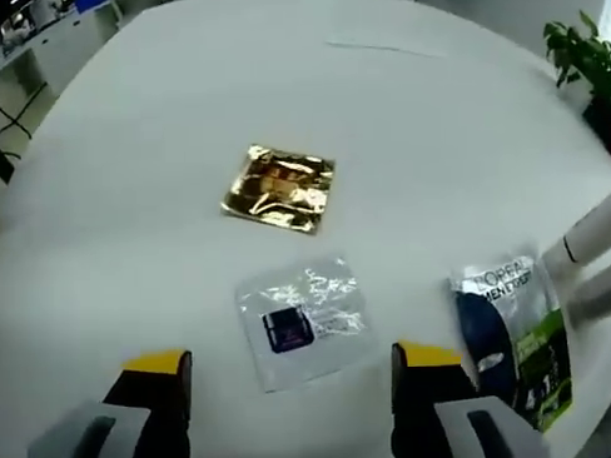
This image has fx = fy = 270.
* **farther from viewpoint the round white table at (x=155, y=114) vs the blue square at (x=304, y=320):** the round white table
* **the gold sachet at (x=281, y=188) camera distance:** 17.7 cm
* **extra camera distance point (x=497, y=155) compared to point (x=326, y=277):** 7.0 cm
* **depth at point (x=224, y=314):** 13.4 cm
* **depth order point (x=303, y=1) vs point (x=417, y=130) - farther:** point (x=303, y=1)
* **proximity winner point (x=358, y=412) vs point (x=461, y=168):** point (x=358, y=412)
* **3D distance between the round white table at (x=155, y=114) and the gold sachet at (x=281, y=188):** 16.2 cm
